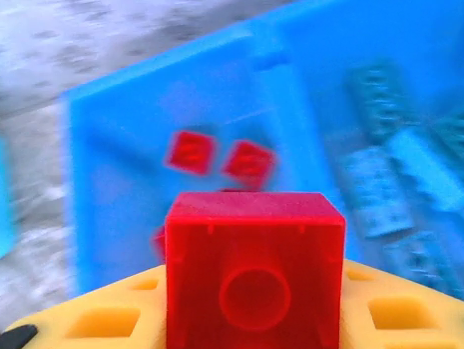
Horizontal and vertical move so the jaws point at the red brick located at (254, 272)?
=> Aiming the tool tip at the red brick located at (254, 272) without moving forward requires 0.0 cm to the right and 2.3 cm up.
